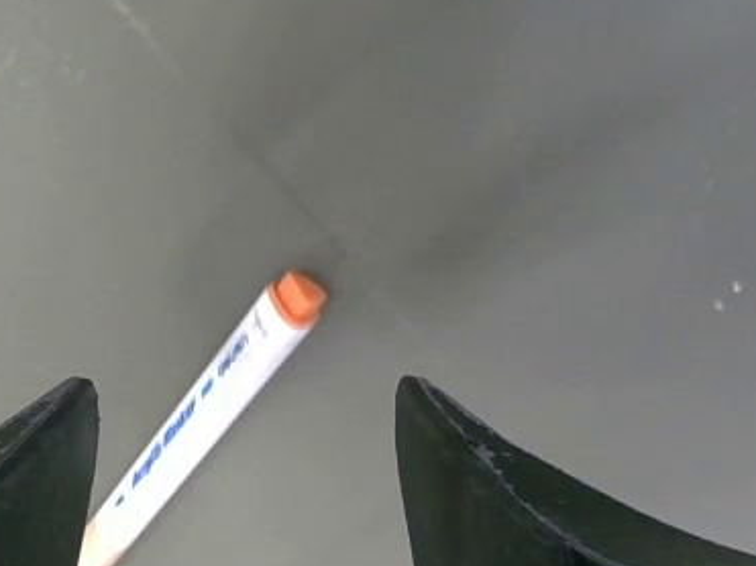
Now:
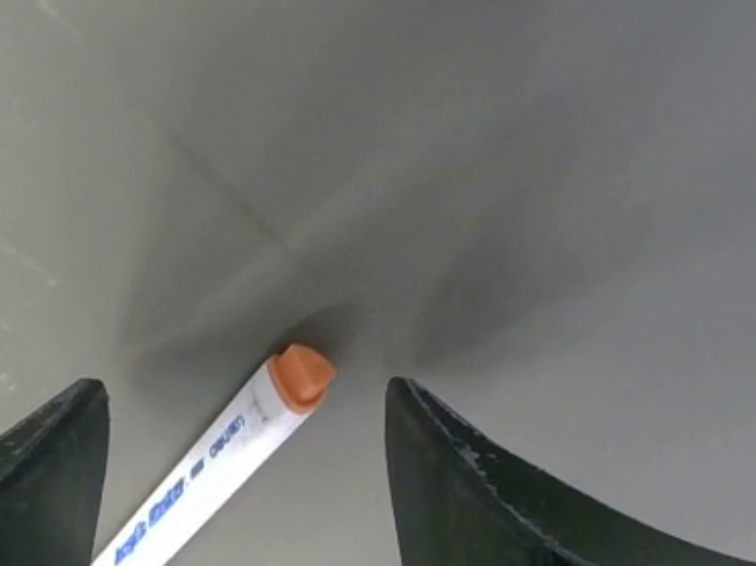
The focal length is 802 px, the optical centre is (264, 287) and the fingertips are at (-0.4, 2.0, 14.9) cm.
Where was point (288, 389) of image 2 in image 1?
[287, 309]
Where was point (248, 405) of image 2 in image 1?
[251, 326]
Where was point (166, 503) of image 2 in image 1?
[179, 424]
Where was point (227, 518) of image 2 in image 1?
[234, 446]
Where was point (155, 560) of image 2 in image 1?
[167, 486]
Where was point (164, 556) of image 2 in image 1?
[175, 482]
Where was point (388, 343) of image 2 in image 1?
[373, 269]
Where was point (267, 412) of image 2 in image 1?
[268, 329]
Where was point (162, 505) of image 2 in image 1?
[175, 427]
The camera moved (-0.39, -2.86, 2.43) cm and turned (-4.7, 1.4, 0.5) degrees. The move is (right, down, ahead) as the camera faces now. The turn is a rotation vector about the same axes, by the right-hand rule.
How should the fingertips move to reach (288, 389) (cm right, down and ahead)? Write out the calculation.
Same point in image 1: (287, 309)
Lens distortion: small
Corrected for the turn = (287, 309) rotated by (4.7, -1.4, -0.5) degrees = (267, 243)
Shift in y = 243 − 389 = -146 px
Pixels from centre = 243 − 287 = -44 px
Depth = (focal length × move down − pixels from centre × move ahead) ÷ shift = (802 × (-2.86) − (-44) × 2.43) ÷ (-146) = (-2293.72 − (-106.92)) ÷ (-146) = -2186.8 ÷ (-146) = 15.0 cm
Right of the camera = (x − centre x) × depth ÷ focal length = (288 − 264) × 15.0 ÷ 802 = 0.4 cm
Down from the camera = (y − centre y) × depth ÷ focal length = (389 − 287) × 15.0 ÷ 802 = 1.9 cm
Offset = (right, down, depth) − fingertips = (0.4, 1.9, 15.0) − (-0.4, 2.0, 14.9) = (0.8, -0.1, 0.1) cm
Between the fingers? yes
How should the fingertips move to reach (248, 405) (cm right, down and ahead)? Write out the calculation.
Same point in image 1: (251, 326)
Lens distortion: small
Corrected for the turn = (251, 326) rotated by (4.7, -1.4, -0.5) degrees = (231, 260)
Shift in y = 260 − 405 = -145 px
Pixels from centre = 260 − 287 = -27 px
Depth = (focal length × move down − pixels from centre × move ahead) ÷ shift = (802 × (-2.86) − (-27) × 2.43) ÷ (-145) = (-2293.72 − (-65.61)) ÷ (-145) = -2228.11 ÷ (-145) = 15.4 cm
Right of the camera = (x − centre x) × depth ÷ focal length = (248 − 264) × 15.4 ÷ 802 = -0.3 cm
Down from the camera = (y − centre y) × depth ÷ focal length = (405 − 287) × 15.4 ÷ 802 = 2.3 cm
Offset = (right, down, depth) − fingertips = (-0.3, 2.3, 15.4) − (-0.4, 2.0, 14.9) = (0.1, 0.3, 0.5) cm
Between the fingers? yes
